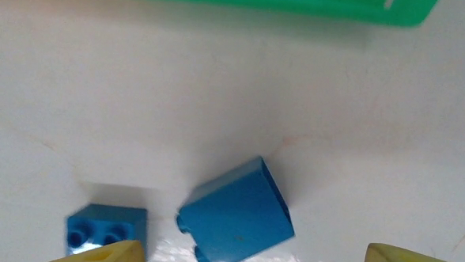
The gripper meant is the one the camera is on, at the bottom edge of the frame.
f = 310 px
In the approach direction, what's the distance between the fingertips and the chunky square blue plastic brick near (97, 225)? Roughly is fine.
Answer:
roughly 4 cm
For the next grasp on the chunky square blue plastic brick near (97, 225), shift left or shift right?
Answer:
left
